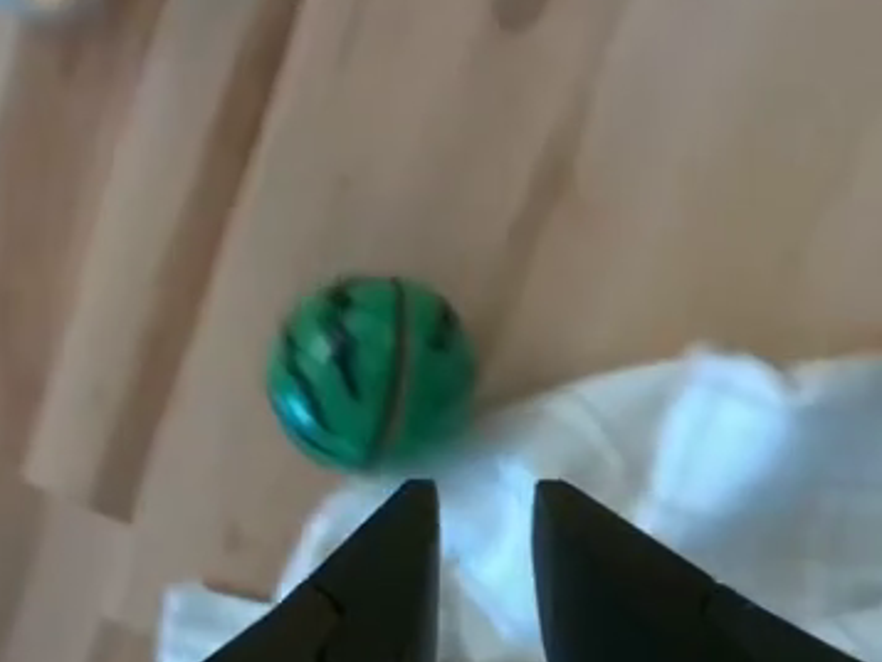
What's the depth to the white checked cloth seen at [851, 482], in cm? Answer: 23.8 centimeters
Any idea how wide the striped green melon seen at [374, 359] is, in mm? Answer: 57 millimeters
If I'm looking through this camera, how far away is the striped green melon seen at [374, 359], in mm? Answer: 219 millimeters
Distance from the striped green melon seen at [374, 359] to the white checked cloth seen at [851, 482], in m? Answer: 0.147 meters
